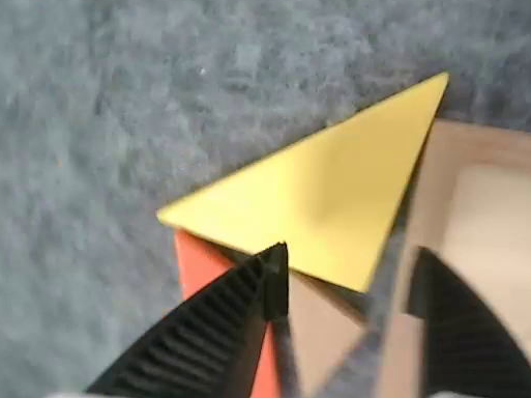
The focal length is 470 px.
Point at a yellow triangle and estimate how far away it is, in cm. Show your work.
Position in the image: (325, 194)
Opposite edges: (300, 141), (369, 283)
Size in pixels = sqrt((369 - 300)^2 + (283 - 141)^2) = 158 px
Real size: about 4.9 cm
Depth = focal length * real size / size in pixels = 470 * 4.9 / 158 = 14.6 cm
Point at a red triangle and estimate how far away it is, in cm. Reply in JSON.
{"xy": [201, 263], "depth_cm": 15.3}
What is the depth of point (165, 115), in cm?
14.9
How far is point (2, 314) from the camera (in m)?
0.178
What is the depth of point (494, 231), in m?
0.143
